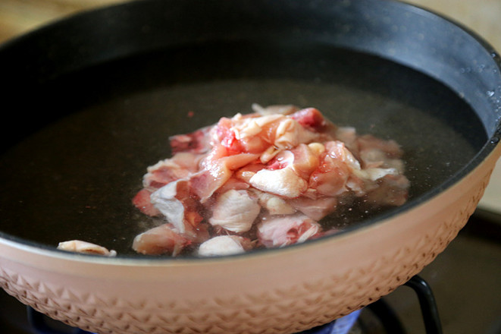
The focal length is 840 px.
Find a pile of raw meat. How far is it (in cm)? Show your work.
Location: (262, 182)
Edges: (137, 207), (401, 152)
Size in pixels = √((401 − 137)² + (207 − 152)²) = 270 px
Real size ≈ 16.0 cm
Distance from the camera = focal length × real size ÷ size in pixels = 840 × 16.0 ÷ 270 = 49.8 cm
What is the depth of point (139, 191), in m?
0.516
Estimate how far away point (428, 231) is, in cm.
43.2
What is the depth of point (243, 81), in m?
0.642
